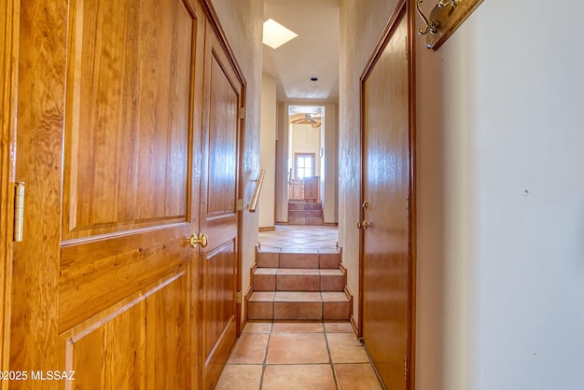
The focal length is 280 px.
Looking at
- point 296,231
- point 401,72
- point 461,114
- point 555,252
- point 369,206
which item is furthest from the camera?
point 296,231

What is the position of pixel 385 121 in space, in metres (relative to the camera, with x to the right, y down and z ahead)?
(0.53, -0.41, 1.56)

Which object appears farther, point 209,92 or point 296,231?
point 296,231

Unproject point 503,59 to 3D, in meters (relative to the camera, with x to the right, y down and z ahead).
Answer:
(0.56, -0.36, 0.73)

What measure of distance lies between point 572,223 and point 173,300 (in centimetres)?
121

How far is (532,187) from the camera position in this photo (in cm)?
69

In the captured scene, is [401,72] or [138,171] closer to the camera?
[138,171]

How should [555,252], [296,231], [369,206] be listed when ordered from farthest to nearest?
[296,231] → [369,206] → [555,252]

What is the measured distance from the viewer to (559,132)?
669 millimetres

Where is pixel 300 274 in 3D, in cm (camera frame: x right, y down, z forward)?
(9, 79, 276)

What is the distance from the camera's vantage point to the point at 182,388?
110 cm

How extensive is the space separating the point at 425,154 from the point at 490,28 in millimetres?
430

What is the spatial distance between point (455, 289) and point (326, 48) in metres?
3.99

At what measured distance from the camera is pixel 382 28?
1646 millimetres

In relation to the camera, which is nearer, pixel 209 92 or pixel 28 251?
pixel 28 251

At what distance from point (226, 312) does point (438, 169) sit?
60.9 inches

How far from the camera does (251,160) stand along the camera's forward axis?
8.64 ft

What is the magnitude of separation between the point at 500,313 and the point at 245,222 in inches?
74.7

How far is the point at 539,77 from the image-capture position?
69 cm

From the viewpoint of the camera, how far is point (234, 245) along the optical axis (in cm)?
203

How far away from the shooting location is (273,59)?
432cm

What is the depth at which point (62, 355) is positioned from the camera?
0.54 m

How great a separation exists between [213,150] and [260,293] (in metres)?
1.64
